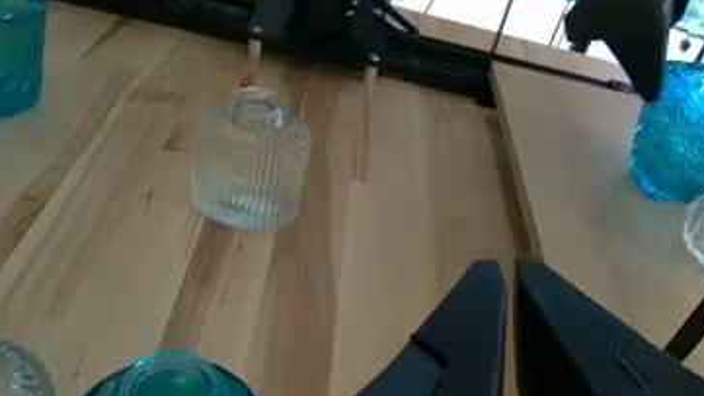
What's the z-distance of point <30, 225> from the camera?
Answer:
About 0.387 metres from the camera.
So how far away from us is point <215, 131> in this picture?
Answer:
Maybe 0.389 metres.
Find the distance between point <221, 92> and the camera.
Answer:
Around 0.533 metres.
